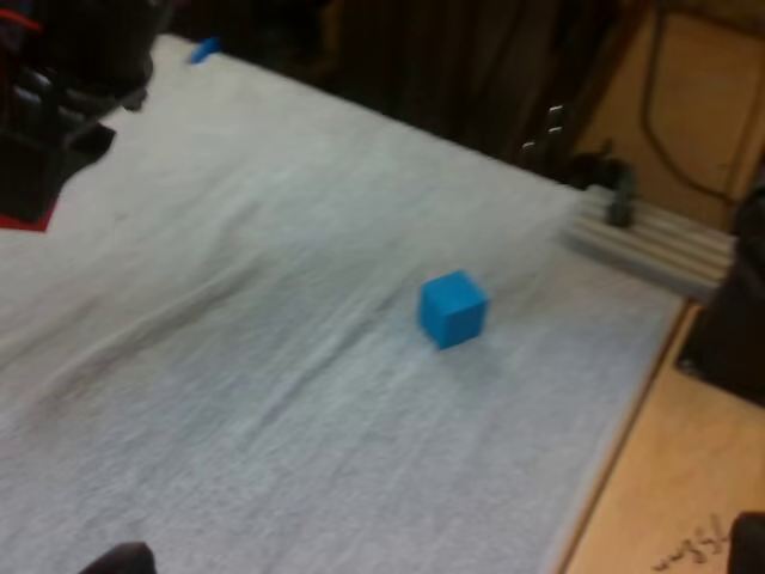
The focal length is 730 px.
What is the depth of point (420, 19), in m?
1.472
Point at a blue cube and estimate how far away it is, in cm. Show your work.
Location: (452, 304)
Edges: (442, 276), (464, 339)
Size in the image = √((464 - 442)² + (339 - 276)²) = 67 px
Actual size ≈ 5.5 cm
Depth = focal length × actual size / size in the image = 730 × 5.5 / 67 = 59.9 cm
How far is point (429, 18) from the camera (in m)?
1.462
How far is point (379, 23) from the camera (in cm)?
152.3
